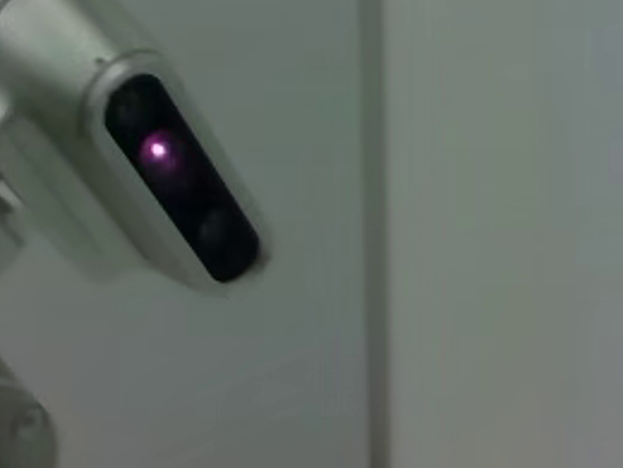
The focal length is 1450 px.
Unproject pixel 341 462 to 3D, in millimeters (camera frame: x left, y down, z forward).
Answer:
(-26, 195, 1261)

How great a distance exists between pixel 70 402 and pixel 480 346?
0.425 metres

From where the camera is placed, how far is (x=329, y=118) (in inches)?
47.91

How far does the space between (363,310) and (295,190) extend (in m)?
0.119

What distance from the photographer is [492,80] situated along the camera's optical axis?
0.896 meters

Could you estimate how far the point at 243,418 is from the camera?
125.4 centimetres

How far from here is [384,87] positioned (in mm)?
1153

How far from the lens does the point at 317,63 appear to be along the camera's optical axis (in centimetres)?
120.9

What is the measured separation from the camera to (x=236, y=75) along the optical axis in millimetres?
1208

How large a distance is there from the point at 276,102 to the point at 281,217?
98 millimetres

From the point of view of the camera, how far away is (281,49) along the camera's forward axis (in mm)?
1207

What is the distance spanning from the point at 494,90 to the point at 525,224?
0.090 meters

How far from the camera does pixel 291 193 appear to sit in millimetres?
1226

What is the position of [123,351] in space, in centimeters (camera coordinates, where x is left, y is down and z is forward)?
(16.0, 9.9, 124.1)

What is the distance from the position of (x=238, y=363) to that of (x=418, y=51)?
344 millimetres

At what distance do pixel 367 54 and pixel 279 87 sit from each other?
8.0 cm

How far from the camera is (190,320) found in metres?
1.240

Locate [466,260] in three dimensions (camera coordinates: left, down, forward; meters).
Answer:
(-0.104, 0.018, 0.980)
